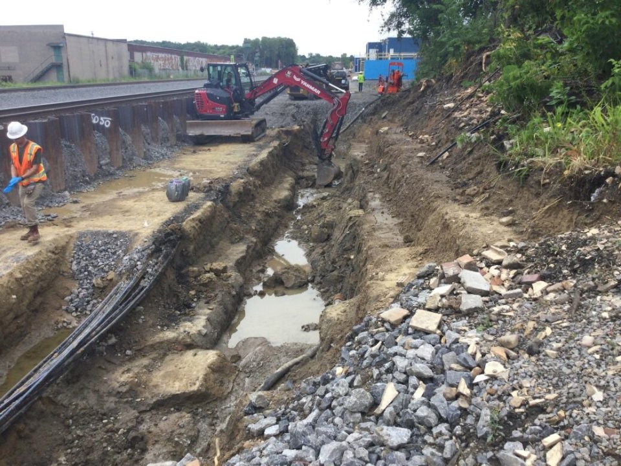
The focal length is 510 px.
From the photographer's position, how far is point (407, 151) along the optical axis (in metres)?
13.1

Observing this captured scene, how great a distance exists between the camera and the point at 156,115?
17.5 meters

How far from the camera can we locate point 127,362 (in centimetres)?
712

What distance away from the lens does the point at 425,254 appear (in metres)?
7.59

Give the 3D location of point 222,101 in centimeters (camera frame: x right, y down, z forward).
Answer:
(-305, -458, 1784)

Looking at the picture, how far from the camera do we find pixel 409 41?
4778cm

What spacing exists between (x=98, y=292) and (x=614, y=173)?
7244mm

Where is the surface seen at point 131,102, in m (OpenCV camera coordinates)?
(-6.45, -4.70, 18.52)

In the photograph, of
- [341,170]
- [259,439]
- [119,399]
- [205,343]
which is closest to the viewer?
[259,439]

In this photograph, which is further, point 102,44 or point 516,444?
point 102,44

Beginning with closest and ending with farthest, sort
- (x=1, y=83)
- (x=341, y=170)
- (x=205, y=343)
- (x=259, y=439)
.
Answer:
(x=259, y=439) → (x=205, y=343) → (x=341, y=170) → (x=1, y=83)

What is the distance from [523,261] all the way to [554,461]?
2610 millimetres

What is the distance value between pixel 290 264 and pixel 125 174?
5.77 meters

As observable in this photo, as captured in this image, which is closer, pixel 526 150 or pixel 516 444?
pixel 516 444

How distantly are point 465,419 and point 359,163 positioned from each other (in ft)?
41.9

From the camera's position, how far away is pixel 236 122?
18.0 m

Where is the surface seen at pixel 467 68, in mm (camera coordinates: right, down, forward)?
(5014, -5241, 16406)

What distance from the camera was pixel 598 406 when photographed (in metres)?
3.29

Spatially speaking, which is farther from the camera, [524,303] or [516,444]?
[524,303]

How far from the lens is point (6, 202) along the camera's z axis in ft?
32.8

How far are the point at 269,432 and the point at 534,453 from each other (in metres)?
2.10

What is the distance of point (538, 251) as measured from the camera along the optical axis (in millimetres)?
5328

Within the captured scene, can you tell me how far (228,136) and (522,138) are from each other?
1256 cm
